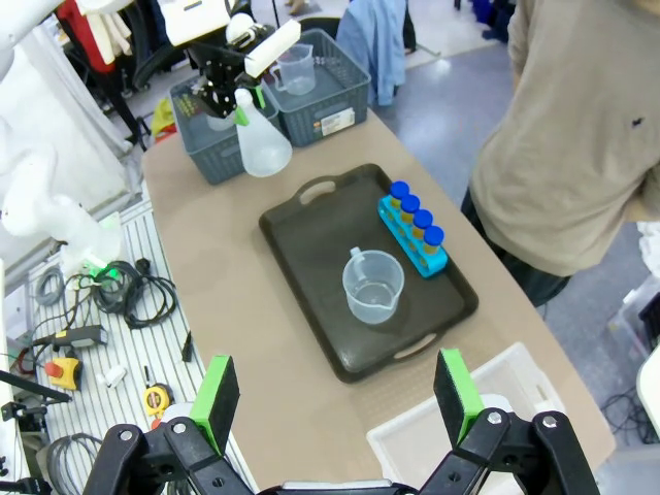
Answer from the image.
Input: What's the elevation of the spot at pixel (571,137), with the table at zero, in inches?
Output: 10.6 inches.
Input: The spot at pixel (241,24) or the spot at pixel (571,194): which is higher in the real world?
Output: The spot at pixel (241,24).
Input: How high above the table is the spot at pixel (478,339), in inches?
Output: 0.0 inches.
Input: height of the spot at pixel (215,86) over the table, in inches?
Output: 15.5 inches.
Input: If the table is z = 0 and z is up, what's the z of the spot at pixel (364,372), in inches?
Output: 0.7 inches.
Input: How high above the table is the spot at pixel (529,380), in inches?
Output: 1.9 inches.
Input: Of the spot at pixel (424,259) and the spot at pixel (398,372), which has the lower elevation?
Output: The spot at pixel (398,372).
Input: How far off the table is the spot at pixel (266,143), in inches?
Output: 9.9 inches.
